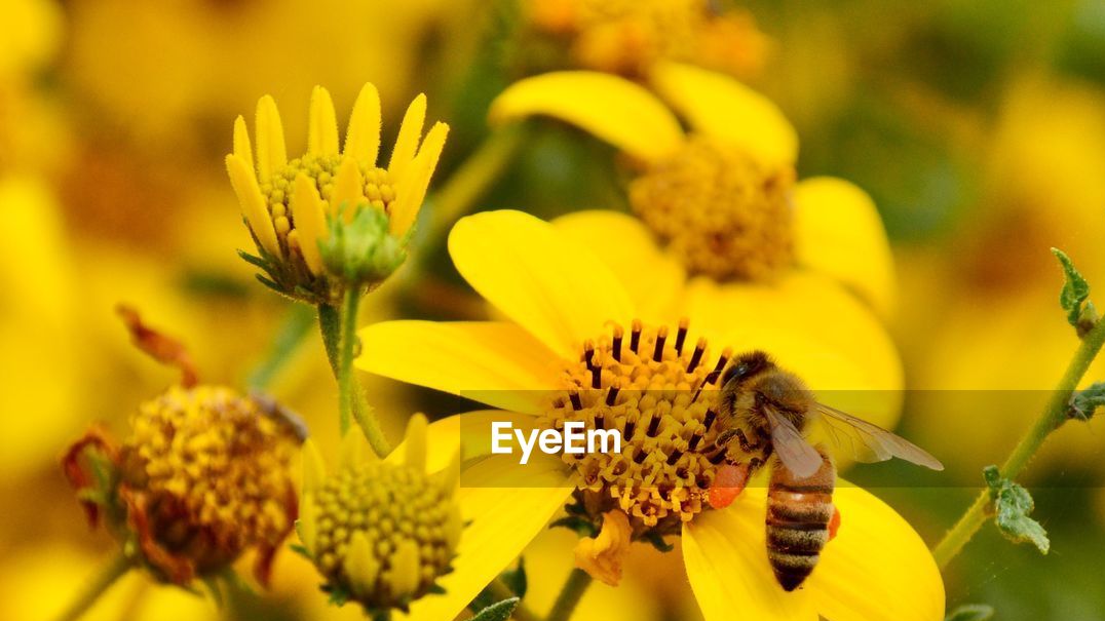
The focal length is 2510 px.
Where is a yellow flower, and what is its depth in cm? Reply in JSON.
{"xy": [649, 460], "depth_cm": 15.2}
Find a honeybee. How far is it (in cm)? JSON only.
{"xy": [792, 459], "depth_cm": 15.7}
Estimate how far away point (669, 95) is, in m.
0.21
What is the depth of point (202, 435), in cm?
16.9
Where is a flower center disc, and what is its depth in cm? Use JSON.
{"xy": [646, 421], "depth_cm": 15.8}
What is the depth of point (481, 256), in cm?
15.5
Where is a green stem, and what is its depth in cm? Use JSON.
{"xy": [1051, 408], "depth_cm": 14.6}
